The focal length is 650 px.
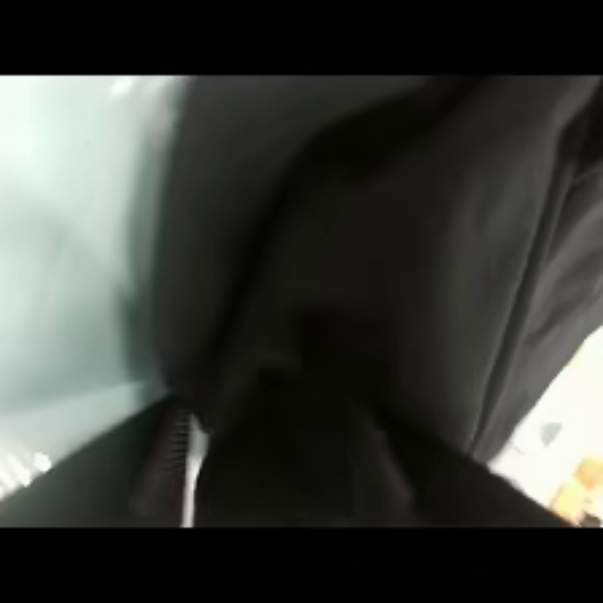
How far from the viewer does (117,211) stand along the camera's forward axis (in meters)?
0.134

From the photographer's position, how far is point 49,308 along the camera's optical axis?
0.136m

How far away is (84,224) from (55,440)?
2.28 inches

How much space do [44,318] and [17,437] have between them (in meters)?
0.032

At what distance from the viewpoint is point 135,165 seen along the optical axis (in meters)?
0.131

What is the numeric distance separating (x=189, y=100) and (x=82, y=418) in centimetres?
8.1

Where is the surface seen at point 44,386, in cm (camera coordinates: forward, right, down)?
(14.6, -5.3, 1.7)

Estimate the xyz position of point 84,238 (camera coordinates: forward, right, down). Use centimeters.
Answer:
(13.2, -4.0, -1.5)

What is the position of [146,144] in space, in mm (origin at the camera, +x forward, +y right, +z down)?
(130, -27, -34)

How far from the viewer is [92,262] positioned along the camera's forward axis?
0.449ft

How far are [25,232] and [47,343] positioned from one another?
28 millimetres

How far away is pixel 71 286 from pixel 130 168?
28mm

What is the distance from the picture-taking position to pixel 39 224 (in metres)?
0.123

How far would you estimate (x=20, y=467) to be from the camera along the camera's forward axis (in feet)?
0.504

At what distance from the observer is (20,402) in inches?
5.66

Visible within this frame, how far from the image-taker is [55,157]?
0.117 meters

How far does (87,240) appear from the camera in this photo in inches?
5.23
